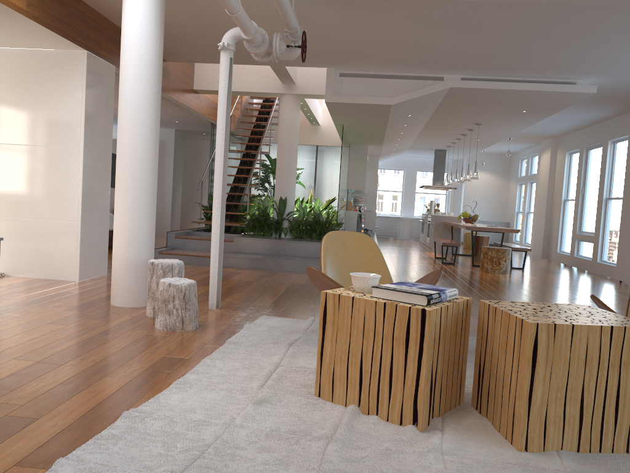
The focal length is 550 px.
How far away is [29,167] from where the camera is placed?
545cm

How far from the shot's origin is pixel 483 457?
205 centimetres

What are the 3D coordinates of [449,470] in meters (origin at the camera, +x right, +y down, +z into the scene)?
(0.47, 0.83, 1.93)

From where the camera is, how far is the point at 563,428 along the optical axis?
7.07ft

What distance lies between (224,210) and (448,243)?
5854 millimetres

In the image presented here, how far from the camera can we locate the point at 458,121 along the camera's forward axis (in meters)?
9.65

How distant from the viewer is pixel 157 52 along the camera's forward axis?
436 cm

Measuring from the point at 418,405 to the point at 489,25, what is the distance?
4.15 metres

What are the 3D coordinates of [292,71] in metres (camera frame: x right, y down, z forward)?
(-0.32, -2.37, 7.87)

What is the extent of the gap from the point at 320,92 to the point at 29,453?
713 centimetres

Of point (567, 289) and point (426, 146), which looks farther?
point (426, 146)

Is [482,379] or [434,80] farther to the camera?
[434,80]

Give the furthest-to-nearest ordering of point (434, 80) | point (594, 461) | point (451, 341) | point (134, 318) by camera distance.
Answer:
1. point (434, 80)
2. point (134, 318)
3. point (451, 341)
4. point (594, 461)

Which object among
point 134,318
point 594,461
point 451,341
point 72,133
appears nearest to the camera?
point 594,461

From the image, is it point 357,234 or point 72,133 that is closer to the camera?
point 357,234

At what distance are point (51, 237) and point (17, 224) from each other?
14.9 inches

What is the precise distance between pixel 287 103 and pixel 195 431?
6.83m

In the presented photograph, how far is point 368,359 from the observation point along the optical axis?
241 cm

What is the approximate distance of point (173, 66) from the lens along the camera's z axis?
758 centimetres

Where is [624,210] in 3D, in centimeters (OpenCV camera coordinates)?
(496, -41, 874)

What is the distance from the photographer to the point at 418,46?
5975 millimetres

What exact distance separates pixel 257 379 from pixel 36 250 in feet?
12.3

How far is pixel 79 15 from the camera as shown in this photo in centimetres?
515
